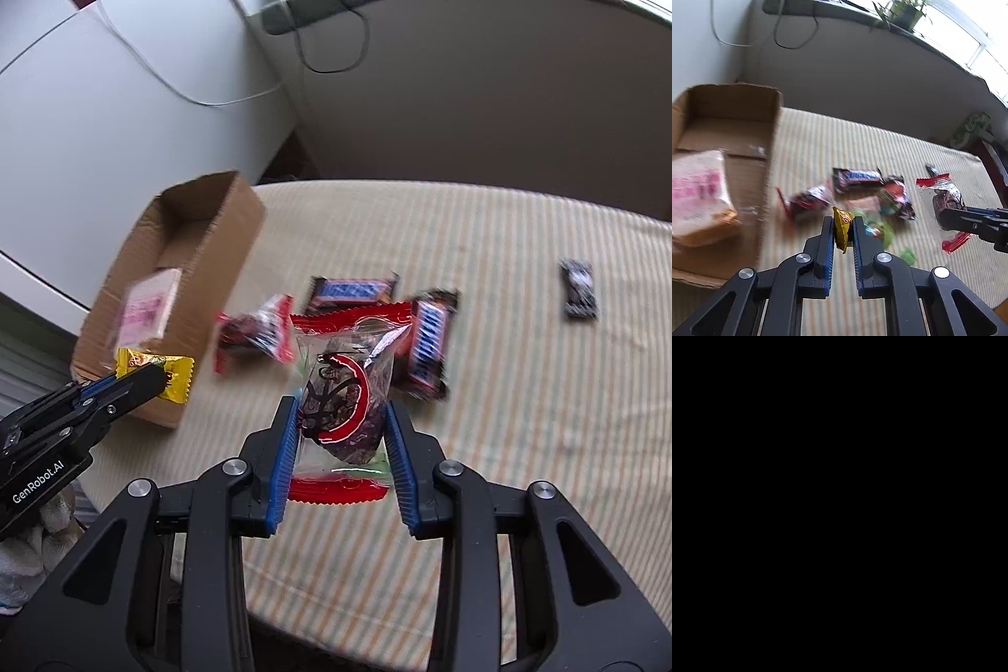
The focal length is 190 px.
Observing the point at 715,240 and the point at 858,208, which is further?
the point at 858,208

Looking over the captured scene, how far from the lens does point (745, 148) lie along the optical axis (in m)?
0.24

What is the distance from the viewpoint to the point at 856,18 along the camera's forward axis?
47.5cm

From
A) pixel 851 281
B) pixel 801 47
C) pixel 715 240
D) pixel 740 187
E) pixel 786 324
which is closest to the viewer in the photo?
pixel 786 324

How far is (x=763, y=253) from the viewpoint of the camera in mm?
176

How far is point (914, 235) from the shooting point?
0.26 meters

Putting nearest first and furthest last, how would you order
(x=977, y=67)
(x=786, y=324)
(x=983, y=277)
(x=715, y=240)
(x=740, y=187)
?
(x=786, y=324) < (x=715, y=240) < (x=740, y=187) < (x=983, y=277) < (x=977, y=67)

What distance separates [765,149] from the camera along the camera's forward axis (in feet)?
0.84

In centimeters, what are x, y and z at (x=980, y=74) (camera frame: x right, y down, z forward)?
(144.9, -99.2, 133.1)

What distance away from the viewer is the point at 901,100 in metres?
0.75

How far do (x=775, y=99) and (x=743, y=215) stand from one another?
0.17 meters

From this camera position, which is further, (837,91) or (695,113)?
(837,91)

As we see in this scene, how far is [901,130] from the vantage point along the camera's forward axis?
2.967 feet

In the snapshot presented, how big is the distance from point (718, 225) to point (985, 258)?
450 millimetres

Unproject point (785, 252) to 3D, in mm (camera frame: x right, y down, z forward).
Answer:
(-61, 94, 186)

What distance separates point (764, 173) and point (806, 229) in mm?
92

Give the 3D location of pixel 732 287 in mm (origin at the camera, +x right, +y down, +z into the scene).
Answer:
(-44, 48, 54)

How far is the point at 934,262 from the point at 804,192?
0.730 feet

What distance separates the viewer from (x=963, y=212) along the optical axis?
13.6cm

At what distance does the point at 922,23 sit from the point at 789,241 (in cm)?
167.4

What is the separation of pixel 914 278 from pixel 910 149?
347 mm

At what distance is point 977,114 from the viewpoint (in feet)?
2.60

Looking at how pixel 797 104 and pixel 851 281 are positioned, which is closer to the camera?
pixel 851 281
